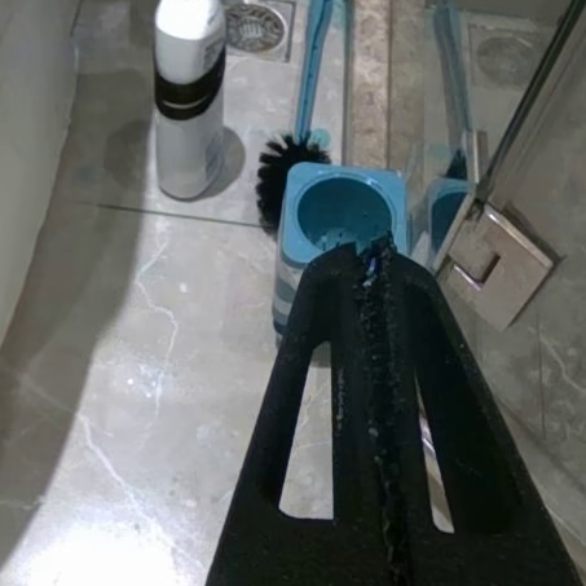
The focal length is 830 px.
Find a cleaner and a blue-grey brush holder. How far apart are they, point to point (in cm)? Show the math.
Cleaner: at (190, 67), depth ≈ 72.4 cm
Blue-grey brush holder: at (338, 217), depth ≈ 73.1 cm
Gap across the image ≈ 18.3 cm
Depth gap = 73.1 - 72.4 = 0.7 cm
Distance = √(gap across the image² + depth gap²) = √(18.3² + 0.7²) = 18.3 cm
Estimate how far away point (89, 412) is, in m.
0.754
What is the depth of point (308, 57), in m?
0.965
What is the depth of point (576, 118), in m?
0.431
